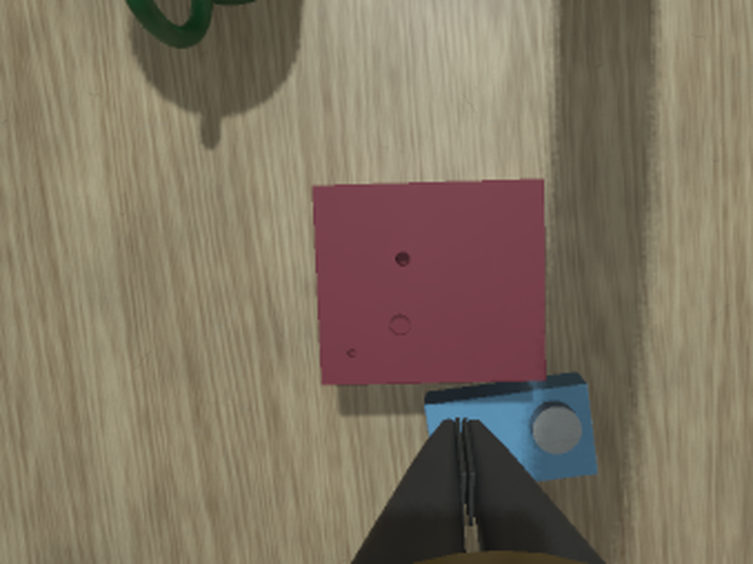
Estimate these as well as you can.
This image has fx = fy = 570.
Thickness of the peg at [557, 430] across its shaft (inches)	1.0
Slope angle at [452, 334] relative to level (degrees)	0
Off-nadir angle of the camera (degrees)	10
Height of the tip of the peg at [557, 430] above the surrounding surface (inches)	0.4
